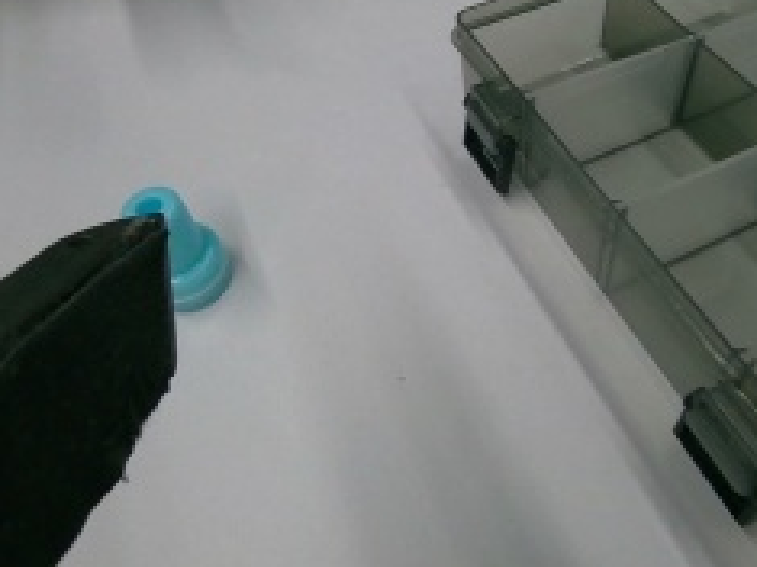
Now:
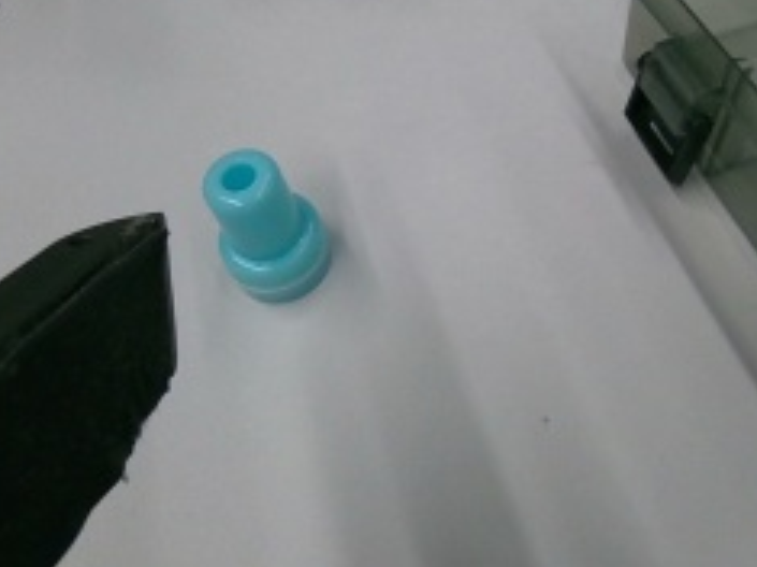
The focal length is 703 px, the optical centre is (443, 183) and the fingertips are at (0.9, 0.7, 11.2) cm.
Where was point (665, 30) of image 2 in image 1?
[480, 77]
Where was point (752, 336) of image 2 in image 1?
[561, 304]
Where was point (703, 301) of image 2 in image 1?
[526, 281]
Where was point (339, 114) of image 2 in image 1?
[238, 161]
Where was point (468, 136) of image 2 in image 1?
[343, 172]
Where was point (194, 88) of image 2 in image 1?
[116, 148]
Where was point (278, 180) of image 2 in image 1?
[182, 210]
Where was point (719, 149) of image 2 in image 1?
[531, 164]
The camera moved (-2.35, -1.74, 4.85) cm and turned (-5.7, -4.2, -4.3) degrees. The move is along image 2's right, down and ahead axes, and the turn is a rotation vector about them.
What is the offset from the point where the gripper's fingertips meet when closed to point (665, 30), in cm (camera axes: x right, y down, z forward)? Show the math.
In image 1: (480, 77)
Lens distortion: small
Corrected for the turn = (480, 77) rotated by (5.7, 4.2, 4.3) degrees = (544, 8)
Disparity in x = 544 - 665 = -121 px
Pixels from centre = 544 - 443 = 101 px
Depth = (focal length × move right - pixels from centre × move ahead) / disparity = (703 × (-2.35) - 101 × 4.85) / (-121) = (-1652.05 - 489.85) / (-121) = -2141.9 / (-121) = 17.7 cm
Right of the camera = (x - centre x) × depth / focal length = (665 - 443) × 17.7 / 703 = 5.6 cm
Down from the camera = (y - centre y) × depth / focal length = (30 - 183) × 17.7 / 703 = -3.9 cm
Offset = (right, down, depth) - fingertips = (5.6, -3.9, 17.7) - (0.9, 0.7, 11.2) = (4.7, -4.6, 6.5) cm
Between the fingers? no
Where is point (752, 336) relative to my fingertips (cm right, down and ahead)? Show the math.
In image 1: (561, 304)
Lens distortion: small
Corrected for the turn = (561, 304) rotated by (5.7, 4.2, 4.3) degrees = (606, 245)
Disparity in x = 606 - 752 = -146 px
Pixels from centre = 606 - 443 = 163 px
Depth = (focal length × move right - pixels from centre × move ahead) / disparity = (703 × (-2.35) - 163 × 4.85) / (-146) = (-1652.05 - 790.55) / (-146) = -2442.6 / (-146) = 16.7 cm
Right of the camera = (x - centre x) × depth / focal length = (752 - 443) × 16.7 / 703 = 7.3 cm
Down from the camera = (y - centre y) × depth / focal length = (336 - 183) × 16.7 / 703 = 3.6 cm
Offset = (right, down, depth) - fingertips = (7.3, 3.6, 16.7) - (0.9, 0.7, 11.2) = (6.4, 2.9, 5.5) cm
Between the fingers? no
